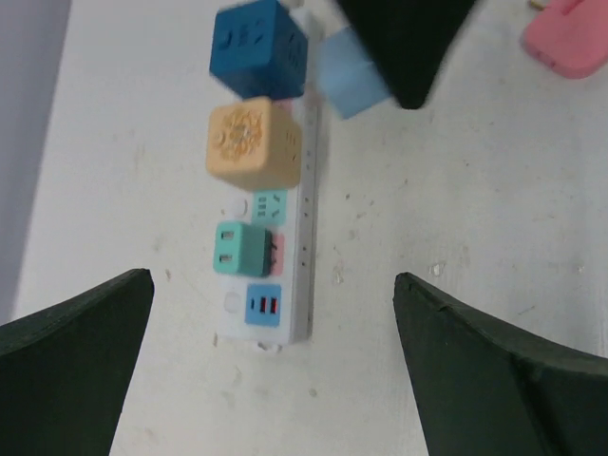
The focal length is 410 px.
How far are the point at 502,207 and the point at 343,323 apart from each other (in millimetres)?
149

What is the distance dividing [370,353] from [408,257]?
3.18 inches

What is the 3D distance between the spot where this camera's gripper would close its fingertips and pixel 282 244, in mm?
193

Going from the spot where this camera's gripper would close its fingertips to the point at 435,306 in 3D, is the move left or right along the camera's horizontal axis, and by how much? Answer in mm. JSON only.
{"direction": "right", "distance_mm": 46}

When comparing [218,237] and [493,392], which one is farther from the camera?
[218,237]

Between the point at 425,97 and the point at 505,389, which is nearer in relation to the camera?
the point at 505,389

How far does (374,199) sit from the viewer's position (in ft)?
1.131

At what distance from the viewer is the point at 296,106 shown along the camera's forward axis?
14.16 inches

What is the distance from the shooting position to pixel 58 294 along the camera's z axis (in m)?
0.512

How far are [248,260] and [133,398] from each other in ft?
0.776

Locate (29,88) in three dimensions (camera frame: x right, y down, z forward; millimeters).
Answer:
(-414, -210, 599)

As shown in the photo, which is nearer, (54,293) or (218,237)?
(218,237)

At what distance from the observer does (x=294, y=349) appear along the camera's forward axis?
0.353 meters

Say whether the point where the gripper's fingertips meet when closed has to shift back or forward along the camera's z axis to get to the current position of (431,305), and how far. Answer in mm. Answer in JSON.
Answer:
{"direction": "back", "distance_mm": 38}

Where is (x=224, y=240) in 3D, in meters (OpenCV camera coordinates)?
(-0.061, 0.010, 0.313)

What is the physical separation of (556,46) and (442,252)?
0.161 meters

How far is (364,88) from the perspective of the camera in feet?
0.598

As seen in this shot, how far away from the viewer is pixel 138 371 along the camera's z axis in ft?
1.405

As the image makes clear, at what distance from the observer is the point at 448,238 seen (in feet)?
1.028

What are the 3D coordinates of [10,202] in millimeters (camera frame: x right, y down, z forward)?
(-429, -37, 578)

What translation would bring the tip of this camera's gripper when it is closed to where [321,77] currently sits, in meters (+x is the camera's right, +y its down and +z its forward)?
(0.020, -0.086, 0.036)

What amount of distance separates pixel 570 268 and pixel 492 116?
122mm

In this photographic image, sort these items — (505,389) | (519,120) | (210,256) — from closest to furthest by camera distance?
(505,389) → (519,120) → (210,256)

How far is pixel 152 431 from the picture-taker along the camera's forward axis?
0.405m

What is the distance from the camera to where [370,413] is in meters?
0.315

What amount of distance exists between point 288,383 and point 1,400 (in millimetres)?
301

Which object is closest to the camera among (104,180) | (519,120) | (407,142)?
(519,120)
